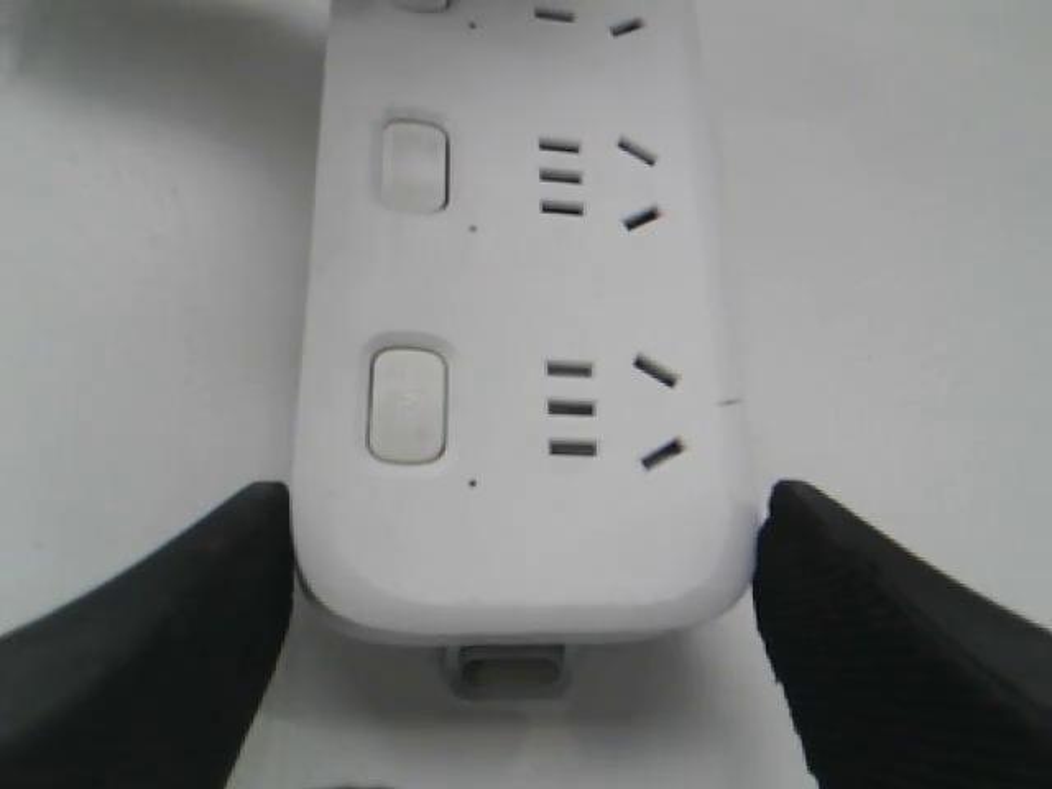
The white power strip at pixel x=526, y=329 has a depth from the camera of 11.4 centimetres.
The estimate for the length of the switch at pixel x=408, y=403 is 1.6 centimetres.
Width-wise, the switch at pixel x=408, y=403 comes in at 1.0 centimetres.
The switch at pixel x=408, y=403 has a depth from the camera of 10.8 centimetres.
